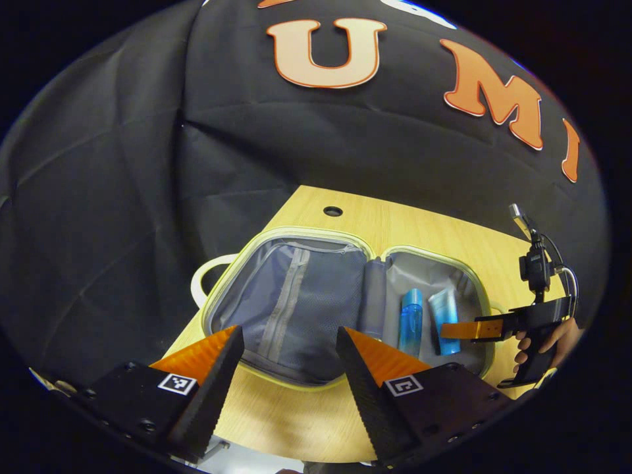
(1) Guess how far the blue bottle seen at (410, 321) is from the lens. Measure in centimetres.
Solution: Close to 28.3 centimetres.
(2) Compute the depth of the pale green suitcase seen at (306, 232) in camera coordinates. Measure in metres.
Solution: That's 0.412 metres.
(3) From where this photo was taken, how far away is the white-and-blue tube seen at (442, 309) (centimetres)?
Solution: Close to 28.7 centimetres.
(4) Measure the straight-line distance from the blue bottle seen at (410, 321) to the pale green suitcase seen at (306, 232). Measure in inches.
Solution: 10.6 inches or so.
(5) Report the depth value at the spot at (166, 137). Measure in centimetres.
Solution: 44.6 centimetres from the camera.
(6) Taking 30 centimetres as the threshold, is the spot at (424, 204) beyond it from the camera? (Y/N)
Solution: Y
